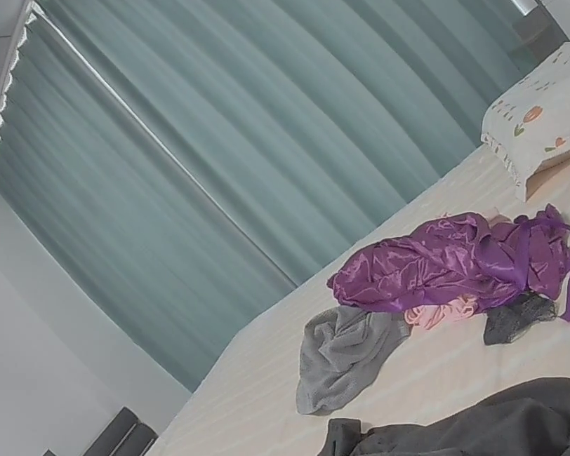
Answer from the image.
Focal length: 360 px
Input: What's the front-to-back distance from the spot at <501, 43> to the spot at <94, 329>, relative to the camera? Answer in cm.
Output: 144 centimeters
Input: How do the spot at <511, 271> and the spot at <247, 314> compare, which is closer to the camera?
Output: The spot at <511, 271>
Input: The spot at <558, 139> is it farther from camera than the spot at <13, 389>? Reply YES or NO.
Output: NO
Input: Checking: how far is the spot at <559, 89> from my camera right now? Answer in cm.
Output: 59 centimeters
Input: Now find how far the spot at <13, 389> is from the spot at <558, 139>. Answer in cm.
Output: 336 centimeters
